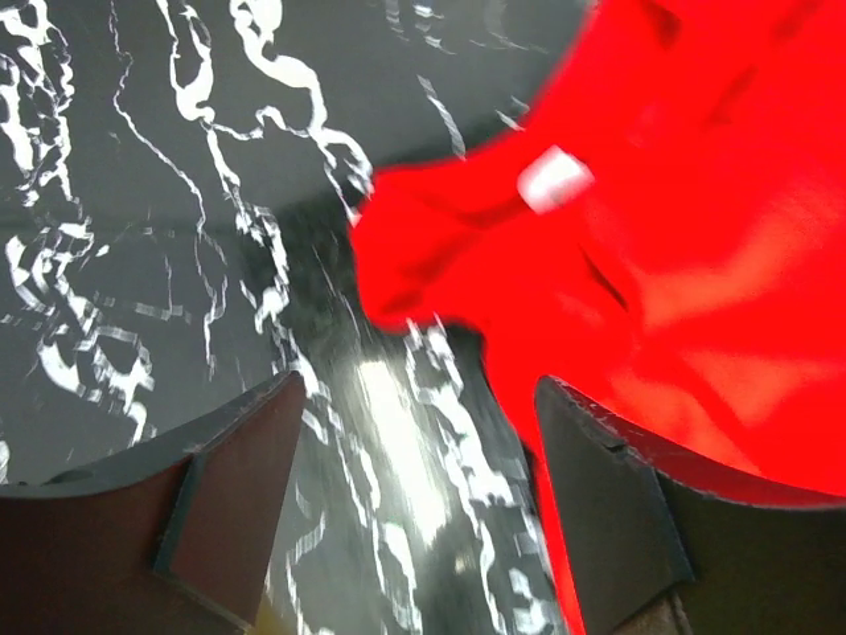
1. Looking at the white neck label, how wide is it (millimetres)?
Looks like 26 mm.
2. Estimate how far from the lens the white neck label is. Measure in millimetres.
About 213 mm.
